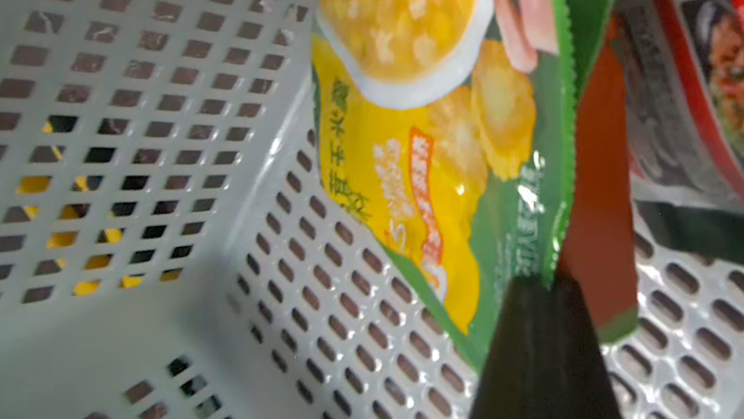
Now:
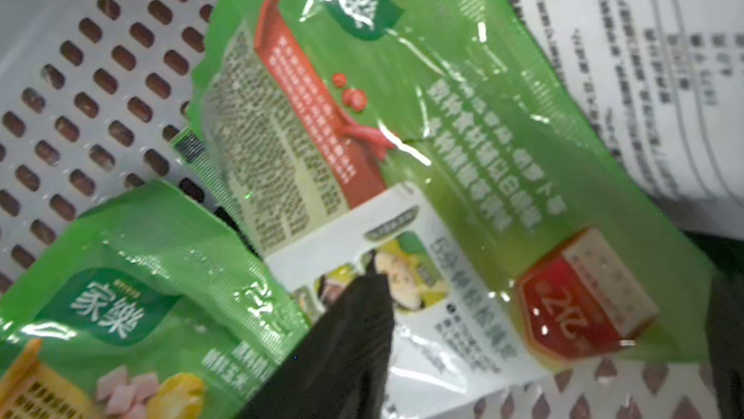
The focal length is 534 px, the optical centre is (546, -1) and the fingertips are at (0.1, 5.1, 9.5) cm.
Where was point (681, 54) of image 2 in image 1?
out of view
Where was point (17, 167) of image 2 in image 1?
[319, 177]
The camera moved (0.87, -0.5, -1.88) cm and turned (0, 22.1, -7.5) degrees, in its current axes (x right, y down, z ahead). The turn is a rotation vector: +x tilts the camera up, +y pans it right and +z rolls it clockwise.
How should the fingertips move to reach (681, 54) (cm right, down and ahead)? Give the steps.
Match in image 1: out of view, so can't triangulate
Depth by eye ≈ 7.9 cm
Right of the camera = (x − centre x) × depth / focal length = (681 − 546) × 7.9 / 534 = 2.0 cm
Down from the camera = (y − centre y) × depth / focal length = (54 − (-1)) × 7.9 / 534 = 0.8 cm
Offset = (right, down, depth) − fingertips = (2.0, 0.8, 7.9) − (0.1, 5.1, 9.5) = (1.9, -4.3, -1.6) cm
Between the fingers? no
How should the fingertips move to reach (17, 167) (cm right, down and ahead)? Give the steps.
Match in image 1: (319, 177)
Lens distortion: small, but non-square pixels can throw off triangulation
Depth by eye ≈ 18.5 cm
Right of the camera ≈ -18.4 cm
Down from the camera ≈ 5.5 cm
Offset = (right, down, depth) − fingertips = (-18.4, 5.5, 18.5) − (0.1, 5.1, 9.5) = (-18.5, 0.4, 9.0) cm
Between the fingers? no
